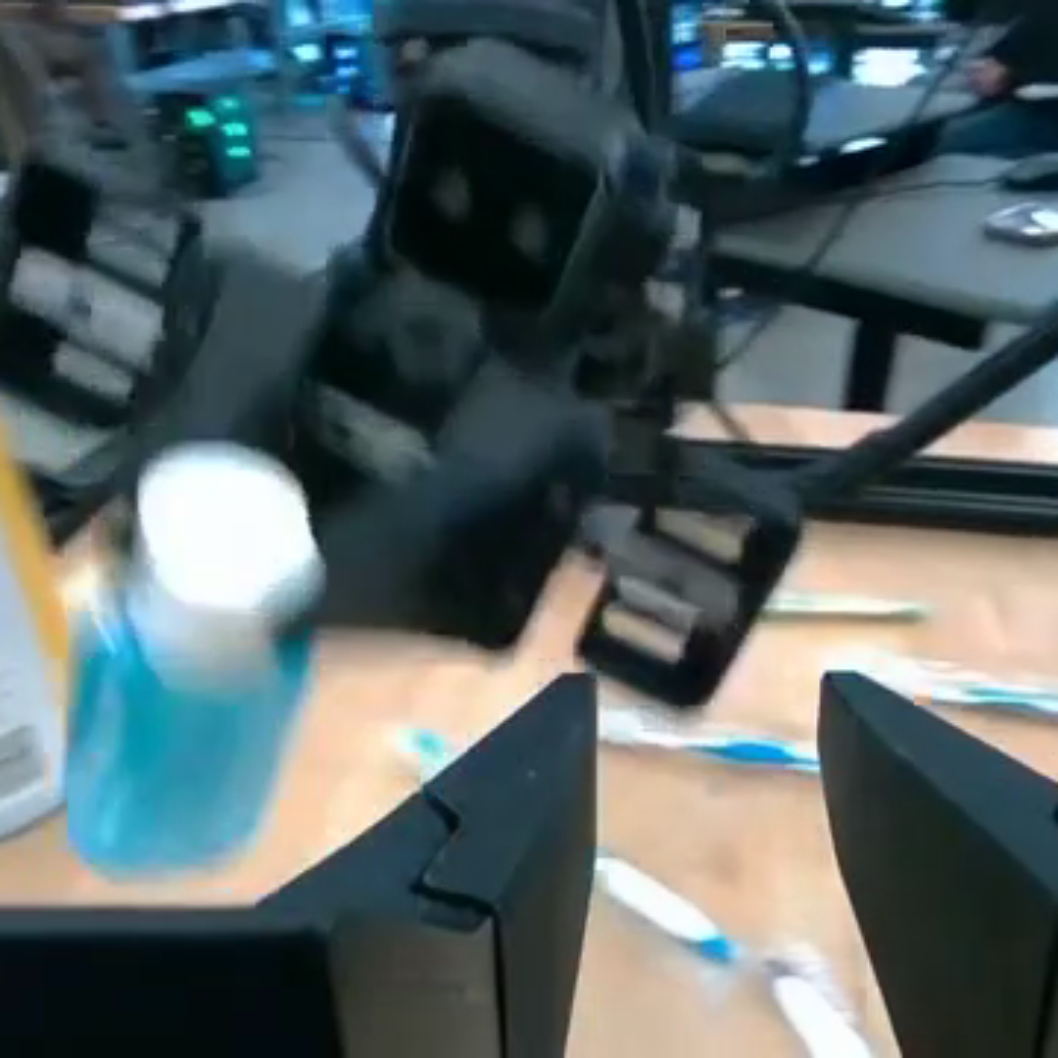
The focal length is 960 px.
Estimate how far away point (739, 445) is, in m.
0.704
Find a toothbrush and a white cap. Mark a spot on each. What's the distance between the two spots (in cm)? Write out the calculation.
Toothbrush: pixel (624, 730), depth ≈ 47.9 cm
White cap: pixel (227, 553), depth ≈ 13.0 cm
Gap across the image ≈ 11.0 cm
Depth gap = 47.9 - 13.0 = 34.9 cm
Total distance = √(gap across the image² + depth gap²) = √(11.0² + 34.9²) = 36.6 cm
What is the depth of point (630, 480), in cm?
20.5
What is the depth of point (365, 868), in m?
0.064
